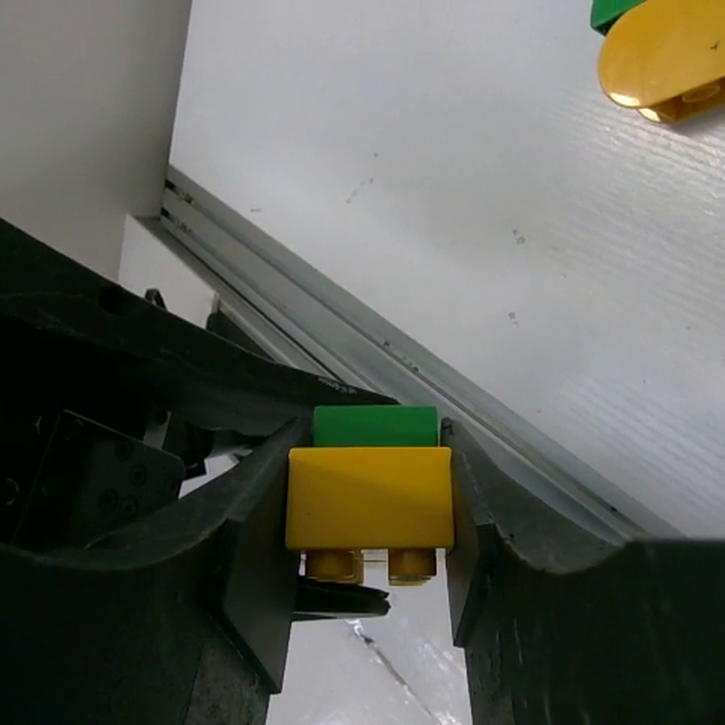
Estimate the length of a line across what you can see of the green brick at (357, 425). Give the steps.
Real span ≈ 2.9 cm
Edges: (313, 425), (437, 425)
Apparent span = 437 - 313 = 124 px
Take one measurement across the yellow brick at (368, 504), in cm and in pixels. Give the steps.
Real span ≈ 1.9 cm
Edges: (367, 448), (369, 548)
Apparent span = √((369 - 367)² + (548 - 448)²) = 100 px
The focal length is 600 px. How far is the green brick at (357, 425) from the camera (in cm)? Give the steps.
Depth = focal length · real span / apparent span = 600 · 2.9 / 124 = 14.0 cm
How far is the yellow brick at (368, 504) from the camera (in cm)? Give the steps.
Depth = focal length · real span / apparent span = 600 · 1.9 / 100 = 11.4 cm
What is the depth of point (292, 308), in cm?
45.2
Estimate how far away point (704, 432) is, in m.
0.248
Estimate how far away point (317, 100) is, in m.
0.402
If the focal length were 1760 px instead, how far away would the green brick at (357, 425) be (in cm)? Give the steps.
Depth = focal length · real span / apparent span = 1760 · 2.9 / 124 = 41.2 cm
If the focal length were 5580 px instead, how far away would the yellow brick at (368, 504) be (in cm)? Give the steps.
Depth = focal length · real span / apparent span = 5580 · 1.9 / 100 = 106.0 cm
